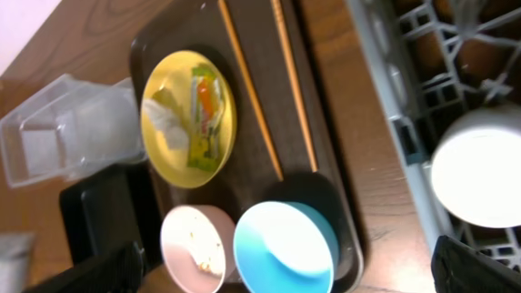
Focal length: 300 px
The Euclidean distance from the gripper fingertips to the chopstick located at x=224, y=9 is 35.0 cm.
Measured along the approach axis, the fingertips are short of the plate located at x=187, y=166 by 28.0 cm.
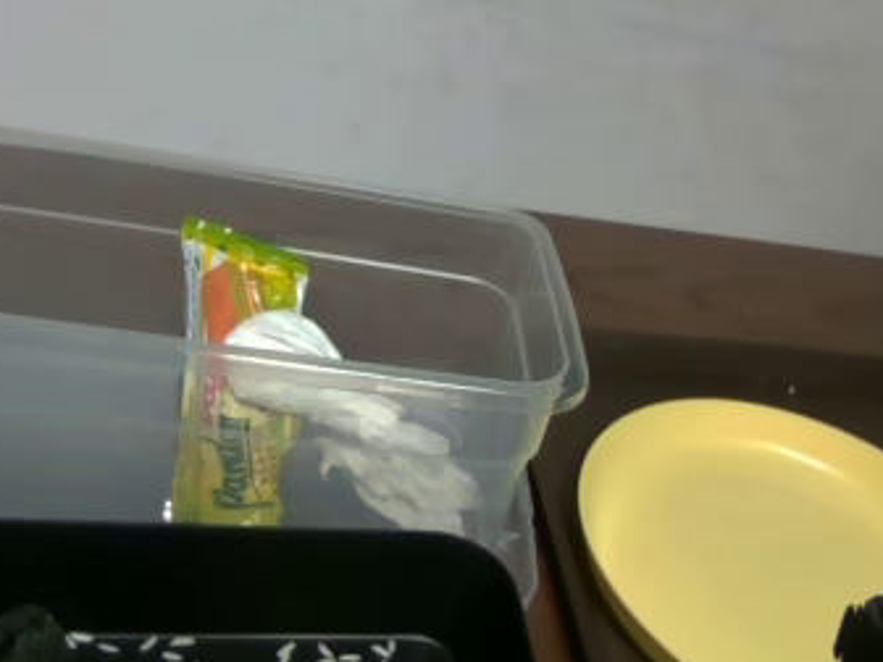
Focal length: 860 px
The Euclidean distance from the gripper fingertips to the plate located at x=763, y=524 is 30.8 cm.
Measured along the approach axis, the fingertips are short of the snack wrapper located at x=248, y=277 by 24.9 cm.
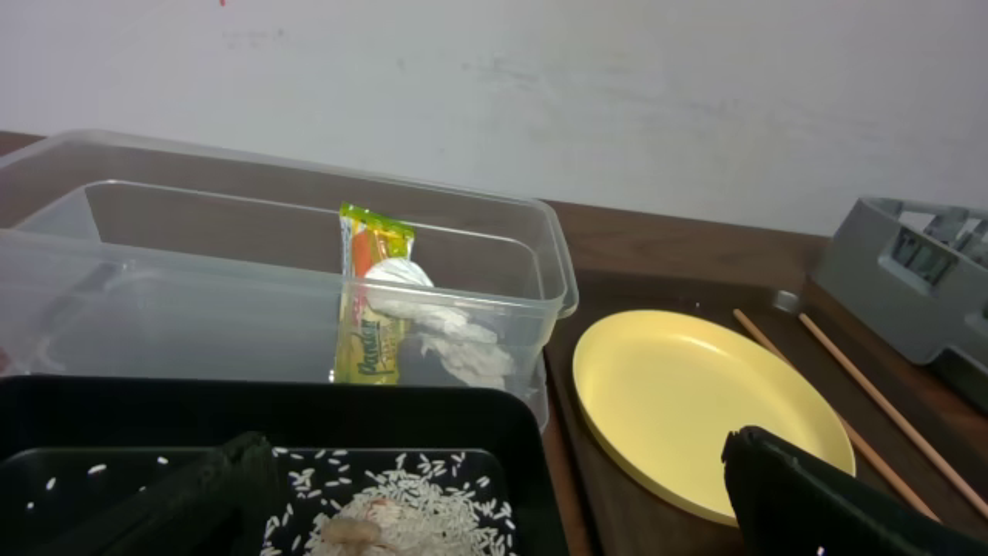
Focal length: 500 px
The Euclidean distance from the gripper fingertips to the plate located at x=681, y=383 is 30.8 cm.
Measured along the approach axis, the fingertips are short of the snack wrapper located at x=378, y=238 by 24.9 cm.
